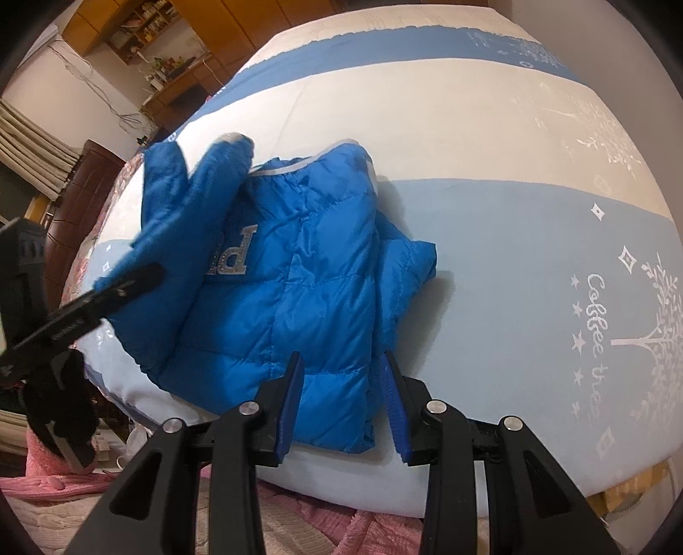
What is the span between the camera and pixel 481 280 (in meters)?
0.197

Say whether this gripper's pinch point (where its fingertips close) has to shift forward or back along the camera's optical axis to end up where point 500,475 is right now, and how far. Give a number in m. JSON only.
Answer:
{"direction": "back", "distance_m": 0.079}

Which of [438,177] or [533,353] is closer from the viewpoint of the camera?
[533,353]

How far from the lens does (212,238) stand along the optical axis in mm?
239

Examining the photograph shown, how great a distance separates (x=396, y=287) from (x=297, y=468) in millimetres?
195

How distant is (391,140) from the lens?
0.913 feet

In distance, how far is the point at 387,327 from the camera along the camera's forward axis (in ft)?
0.622

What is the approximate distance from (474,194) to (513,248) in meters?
0.068

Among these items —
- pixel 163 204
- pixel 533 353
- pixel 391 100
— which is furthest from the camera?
pixel 391 100

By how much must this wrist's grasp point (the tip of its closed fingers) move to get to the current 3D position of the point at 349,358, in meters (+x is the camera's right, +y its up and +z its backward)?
(0.004, -0.015, -0.053)

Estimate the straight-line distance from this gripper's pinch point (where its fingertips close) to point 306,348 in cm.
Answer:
6.5

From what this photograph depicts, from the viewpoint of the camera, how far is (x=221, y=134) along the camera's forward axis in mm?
438

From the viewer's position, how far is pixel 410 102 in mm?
290

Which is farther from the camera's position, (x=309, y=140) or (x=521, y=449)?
(x=309, y=140)

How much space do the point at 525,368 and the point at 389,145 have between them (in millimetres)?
275

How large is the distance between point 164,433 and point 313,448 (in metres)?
0.184

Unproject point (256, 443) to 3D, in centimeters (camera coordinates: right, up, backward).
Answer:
(-2.5, -4.5, -6.2)

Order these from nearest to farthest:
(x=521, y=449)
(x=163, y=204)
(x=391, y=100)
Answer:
(x=521, y=449) < (x=163, y=204) < (x=391, y=100)

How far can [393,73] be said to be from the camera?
0.327 m

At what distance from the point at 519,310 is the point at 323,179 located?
0.208 metres

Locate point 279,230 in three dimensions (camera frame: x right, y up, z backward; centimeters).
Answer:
(-5.8, 5.1, -22.9)

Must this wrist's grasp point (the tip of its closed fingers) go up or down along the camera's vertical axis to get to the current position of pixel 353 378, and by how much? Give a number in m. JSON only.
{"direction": "down", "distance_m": 0.030}

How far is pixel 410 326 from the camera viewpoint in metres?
0.207

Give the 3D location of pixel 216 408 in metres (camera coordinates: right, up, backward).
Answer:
(-0.116, -0.112, -0.200)

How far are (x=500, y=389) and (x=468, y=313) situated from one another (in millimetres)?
69

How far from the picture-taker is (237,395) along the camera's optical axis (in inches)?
7.48

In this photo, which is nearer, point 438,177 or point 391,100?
point 438,177
